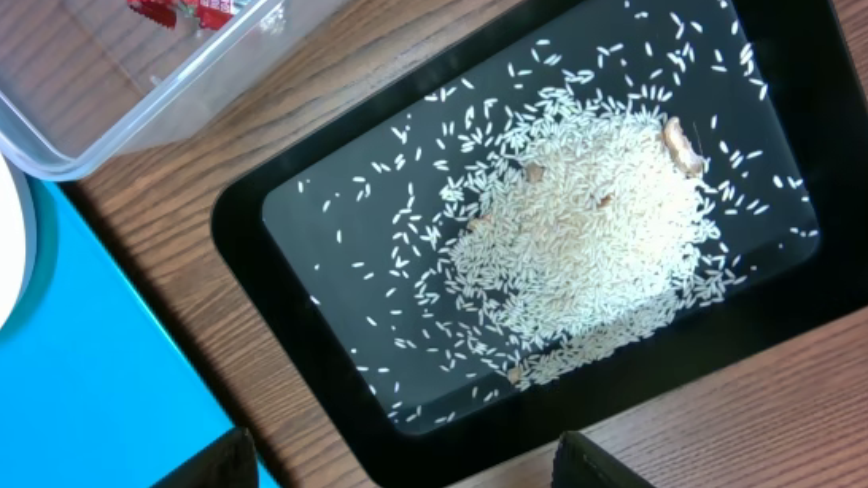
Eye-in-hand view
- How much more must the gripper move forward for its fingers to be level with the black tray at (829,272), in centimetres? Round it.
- roughly 16 cm
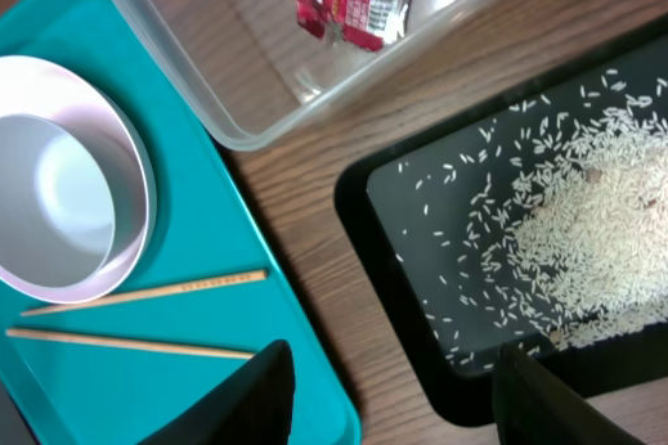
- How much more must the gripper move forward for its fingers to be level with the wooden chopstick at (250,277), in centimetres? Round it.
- roughly 19 cm
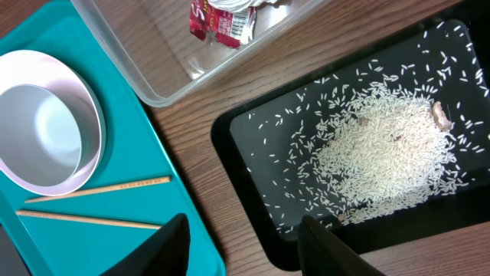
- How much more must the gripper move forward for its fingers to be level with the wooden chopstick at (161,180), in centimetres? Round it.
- roughly 19 cm
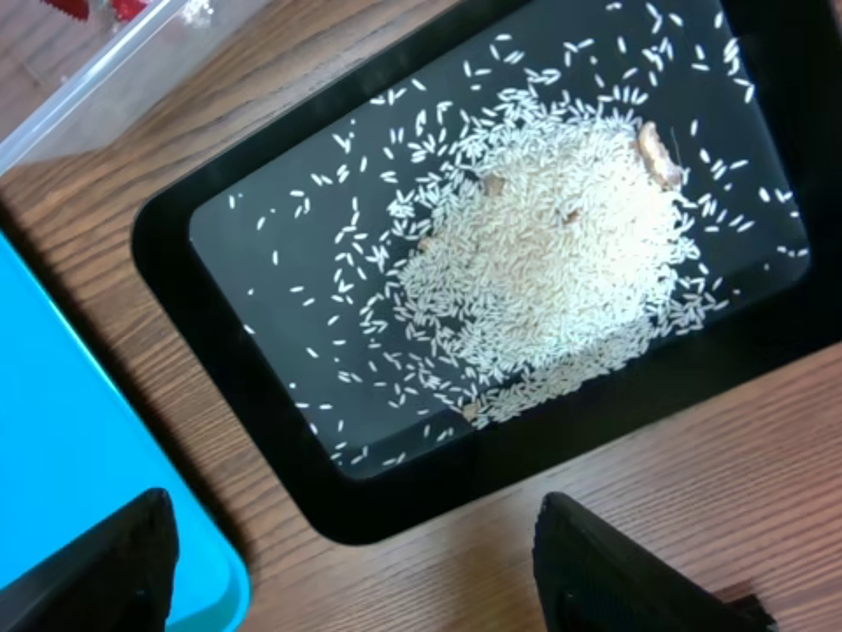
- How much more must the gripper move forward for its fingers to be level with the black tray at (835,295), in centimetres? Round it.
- roughly 16 cm
